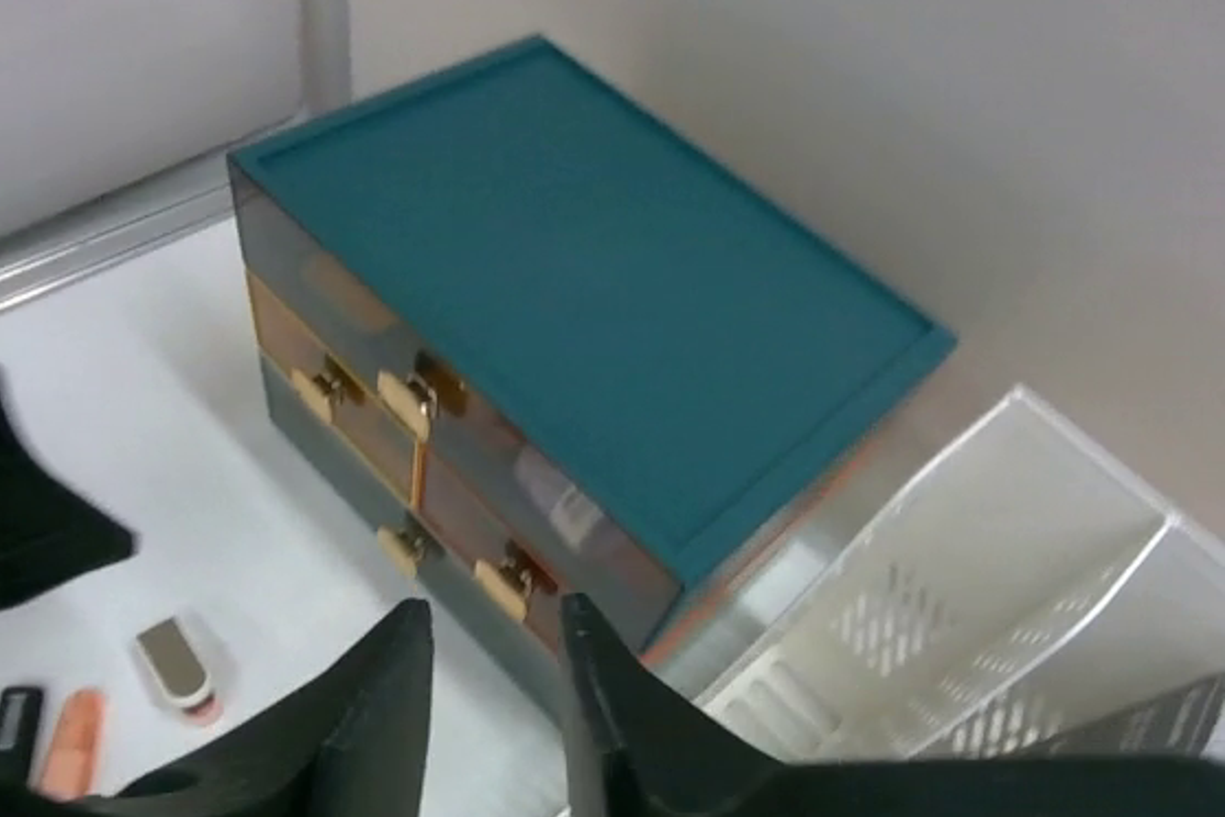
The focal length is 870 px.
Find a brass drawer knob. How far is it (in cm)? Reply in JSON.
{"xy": [413, 403], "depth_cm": 41.8}
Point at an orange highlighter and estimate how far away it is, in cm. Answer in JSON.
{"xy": [71, 760], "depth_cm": 48.5}
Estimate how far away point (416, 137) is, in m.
0.481
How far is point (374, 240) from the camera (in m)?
0.431
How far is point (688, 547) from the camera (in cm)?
35.9
